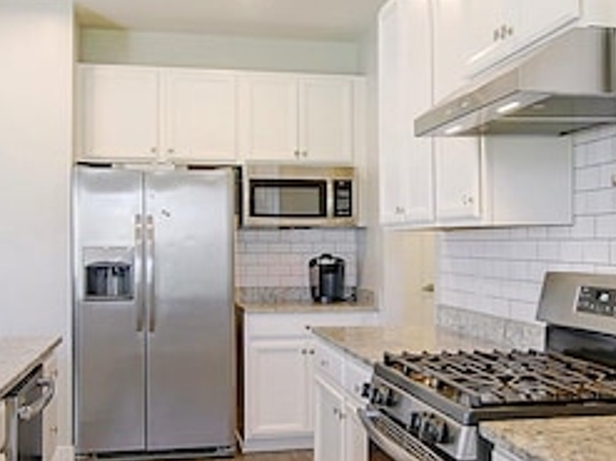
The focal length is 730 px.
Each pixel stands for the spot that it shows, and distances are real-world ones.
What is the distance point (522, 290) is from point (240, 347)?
88.3 inches

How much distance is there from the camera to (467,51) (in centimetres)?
224

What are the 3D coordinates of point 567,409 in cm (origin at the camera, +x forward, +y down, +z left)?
(157, 39, -56)

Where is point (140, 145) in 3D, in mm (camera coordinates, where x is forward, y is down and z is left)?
(4571, -528, 1047)

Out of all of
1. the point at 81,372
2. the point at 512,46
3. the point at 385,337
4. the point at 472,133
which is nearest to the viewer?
the point at 512,46

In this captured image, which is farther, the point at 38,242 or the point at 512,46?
the point at 38,242

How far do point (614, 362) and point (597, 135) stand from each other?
70cm

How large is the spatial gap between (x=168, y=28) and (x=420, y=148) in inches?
100

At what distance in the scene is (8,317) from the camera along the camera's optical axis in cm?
420

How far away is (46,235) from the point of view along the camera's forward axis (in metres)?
4.23

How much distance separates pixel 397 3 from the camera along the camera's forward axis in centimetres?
304

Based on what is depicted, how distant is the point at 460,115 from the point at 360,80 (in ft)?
9.44

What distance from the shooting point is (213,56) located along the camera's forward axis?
16.2ft

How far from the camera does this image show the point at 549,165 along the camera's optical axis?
235 cm

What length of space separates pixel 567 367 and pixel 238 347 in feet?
9.07

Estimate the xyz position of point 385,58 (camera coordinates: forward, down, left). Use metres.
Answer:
(3.24, -0.76, -0.34)

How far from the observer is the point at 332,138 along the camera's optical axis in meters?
4.82

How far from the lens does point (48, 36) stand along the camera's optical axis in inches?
167

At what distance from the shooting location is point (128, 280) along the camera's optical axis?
4.25m

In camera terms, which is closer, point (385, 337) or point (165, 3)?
point (385, 337)

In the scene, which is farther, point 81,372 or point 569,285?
point 81,372

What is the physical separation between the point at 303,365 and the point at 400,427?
254 centimetres

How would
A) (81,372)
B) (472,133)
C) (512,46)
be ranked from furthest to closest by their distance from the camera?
(81,372), (472,133), (512,46)
